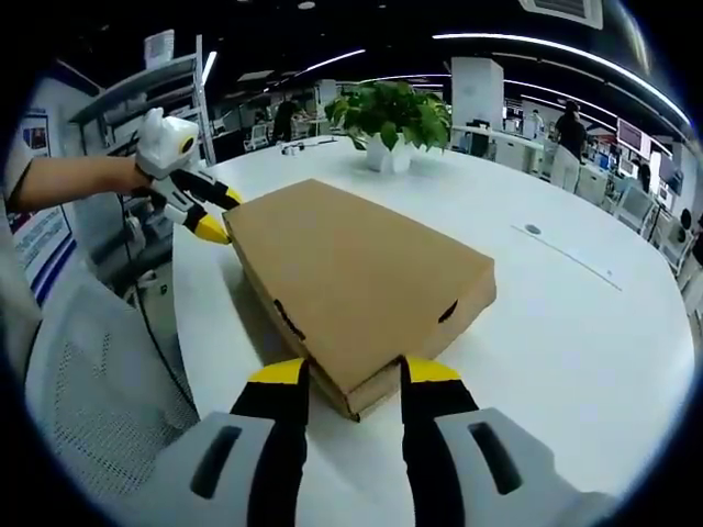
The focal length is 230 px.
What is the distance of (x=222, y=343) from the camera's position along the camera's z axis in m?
0.222

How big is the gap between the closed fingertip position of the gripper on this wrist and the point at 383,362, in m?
0.023

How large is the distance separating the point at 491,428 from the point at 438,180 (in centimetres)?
64.9

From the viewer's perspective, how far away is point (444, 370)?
8.9cm

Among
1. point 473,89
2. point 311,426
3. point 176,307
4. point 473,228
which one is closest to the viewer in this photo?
point 311,426

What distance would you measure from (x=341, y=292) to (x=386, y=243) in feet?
0.200

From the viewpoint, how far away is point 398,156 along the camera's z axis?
0.637 m

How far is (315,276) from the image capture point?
0.520ft

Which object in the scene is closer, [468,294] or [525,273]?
[468,294]

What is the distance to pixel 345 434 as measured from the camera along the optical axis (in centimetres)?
14.8

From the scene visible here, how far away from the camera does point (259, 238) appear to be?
205 mm

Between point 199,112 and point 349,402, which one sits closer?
point 349,402

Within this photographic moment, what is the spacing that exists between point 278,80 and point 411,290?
7.207 metres

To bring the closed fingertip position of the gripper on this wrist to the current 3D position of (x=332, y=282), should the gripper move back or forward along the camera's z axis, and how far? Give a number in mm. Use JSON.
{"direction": "forward", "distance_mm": 25}

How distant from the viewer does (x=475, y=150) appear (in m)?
3.629

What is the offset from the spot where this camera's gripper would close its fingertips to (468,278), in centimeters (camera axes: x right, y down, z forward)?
(6.9, -4.2, 1.9)

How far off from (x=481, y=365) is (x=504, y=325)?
0.207 feet

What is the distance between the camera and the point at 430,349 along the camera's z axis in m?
0.124

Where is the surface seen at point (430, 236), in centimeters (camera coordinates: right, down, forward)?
(6.4, -1.9, 18.6)

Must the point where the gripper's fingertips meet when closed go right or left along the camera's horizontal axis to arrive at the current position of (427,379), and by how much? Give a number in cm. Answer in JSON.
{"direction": "right", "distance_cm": 2.0}

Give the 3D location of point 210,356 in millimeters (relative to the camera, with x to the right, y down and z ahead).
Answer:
(-159, 108, 206)

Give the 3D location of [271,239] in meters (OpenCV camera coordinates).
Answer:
(-0.073, -0.017, 0.200)

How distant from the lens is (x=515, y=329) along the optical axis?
0.205 m

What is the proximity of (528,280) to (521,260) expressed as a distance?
0.159ft

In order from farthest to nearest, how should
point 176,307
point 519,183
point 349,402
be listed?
point 519,183, point 176,307, point 349,402

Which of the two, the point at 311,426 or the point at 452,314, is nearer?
the point at 452,314

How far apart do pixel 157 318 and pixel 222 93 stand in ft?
20.729
